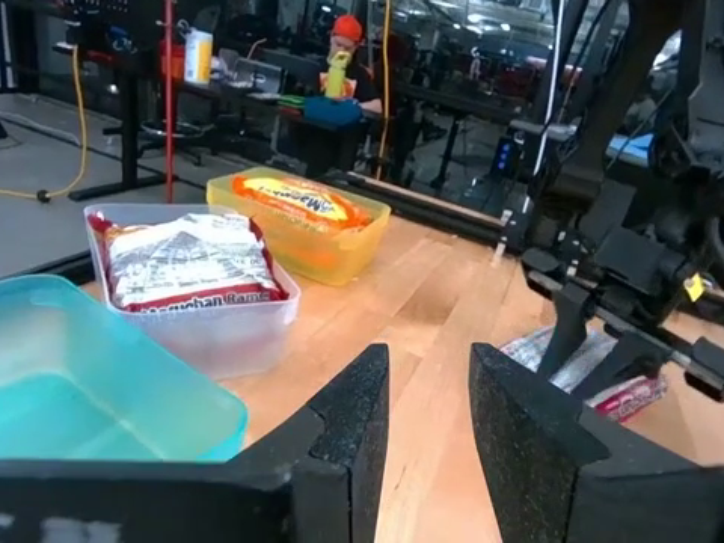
If the hand keeps moving straight where it points, how far until the fingertips are level with the yellow plastic bin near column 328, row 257?
A: 202 centimeters
B: 39 centimeters
C: 116 centimeters
D: 67 centimeters
Answer: B
is it lined up with the yellow plastic bin within 5 centimeters or not
A: Yes
B: No
Answer: B
